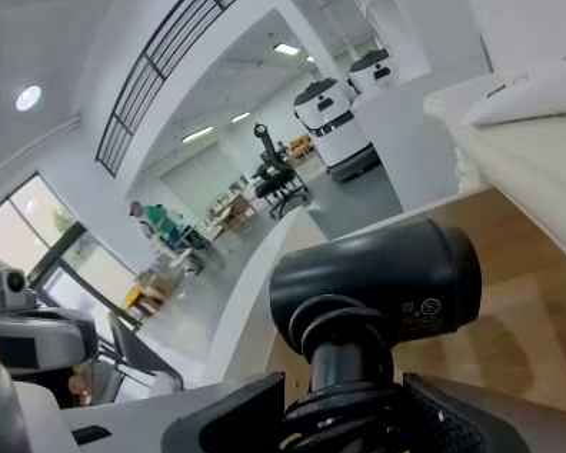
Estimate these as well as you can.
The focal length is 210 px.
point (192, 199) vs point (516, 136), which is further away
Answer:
It would be point (192, 199).
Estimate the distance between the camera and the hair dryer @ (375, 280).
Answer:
About 0.10 meters from the camera.
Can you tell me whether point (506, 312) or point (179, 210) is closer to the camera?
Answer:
point (506, 312)
